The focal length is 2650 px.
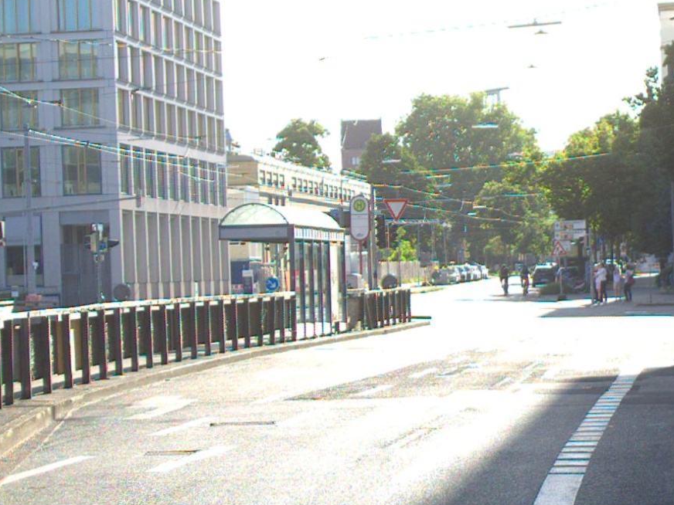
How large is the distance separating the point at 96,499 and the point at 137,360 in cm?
2105

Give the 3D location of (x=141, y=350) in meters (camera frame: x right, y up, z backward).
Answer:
(-2.85, -1.41, -38.52)

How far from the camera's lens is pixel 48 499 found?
57.2 feet

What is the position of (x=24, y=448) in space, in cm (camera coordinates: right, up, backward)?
(-264, -164, -2229)

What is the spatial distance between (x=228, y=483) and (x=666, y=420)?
23.4 ft

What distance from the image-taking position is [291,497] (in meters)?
17.3

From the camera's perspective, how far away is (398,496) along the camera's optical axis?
1717cm

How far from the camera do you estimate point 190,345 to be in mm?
42810

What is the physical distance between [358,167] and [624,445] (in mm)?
45472

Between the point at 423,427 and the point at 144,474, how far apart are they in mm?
5379

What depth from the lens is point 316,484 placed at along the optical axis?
18362 millimetres

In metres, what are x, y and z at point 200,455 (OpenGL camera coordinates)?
(-1.10, -1.62, -21.28)

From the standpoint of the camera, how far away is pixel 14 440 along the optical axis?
71.7ft

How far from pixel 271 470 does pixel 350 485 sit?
132cm

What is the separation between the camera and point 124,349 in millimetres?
37100

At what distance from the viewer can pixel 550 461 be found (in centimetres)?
1979

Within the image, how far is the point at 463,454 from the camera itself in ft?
67.9
